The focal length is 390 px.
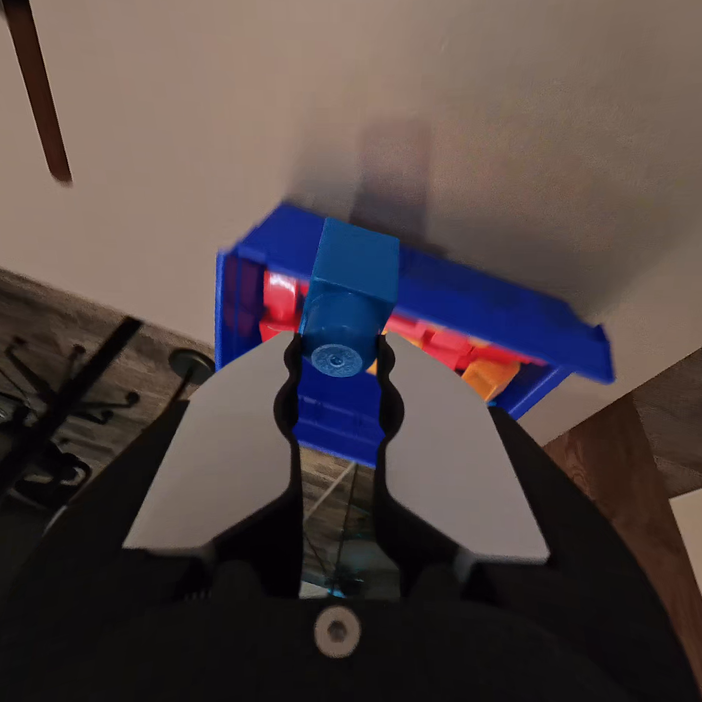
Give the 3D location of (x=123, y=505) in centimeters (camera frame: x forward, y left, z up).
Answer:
(6.6, 4.1, -2.8)

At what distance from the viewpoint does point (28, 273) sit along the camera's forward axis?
0.46m

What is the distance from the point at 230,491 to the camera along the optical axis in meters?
0.07

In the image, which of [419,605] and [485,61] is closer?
[419,605]

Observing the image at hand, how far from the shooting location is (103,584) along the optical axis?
0.06 meters

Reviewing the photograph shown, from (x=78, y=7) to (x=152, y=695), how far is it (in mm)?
378

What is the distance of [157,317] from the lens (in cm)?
46.7

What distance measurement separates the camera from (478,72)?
24.6cm

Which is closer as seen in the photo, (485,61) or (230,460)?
(230,460)

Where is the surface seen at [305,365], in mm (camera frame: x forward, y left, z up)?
(457, 55, -19)

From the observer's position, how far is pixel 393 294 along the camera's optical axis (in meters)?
0.14

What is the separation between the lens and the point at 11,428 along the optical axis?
1672 millimetres

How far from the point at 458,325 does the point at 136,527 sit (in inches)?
9.00

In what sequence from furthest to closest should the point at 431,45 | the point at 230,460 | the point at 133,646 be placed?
the point at 431,45 → the point at 230,460 → the point at 133,646

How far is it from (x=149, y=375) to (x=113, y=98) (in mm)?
1916

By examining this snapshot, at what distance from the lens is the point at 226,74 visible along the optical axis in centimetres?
27.2

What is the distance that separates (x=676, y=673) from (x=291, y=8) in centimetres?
32.2

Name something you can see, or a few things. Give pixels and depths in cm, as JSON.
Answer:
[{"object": "blue plastic mega block", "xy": [352, 290], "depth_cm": 13.4}, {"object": "grey tabletop", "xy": [379, 55], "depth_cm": 24.9}]
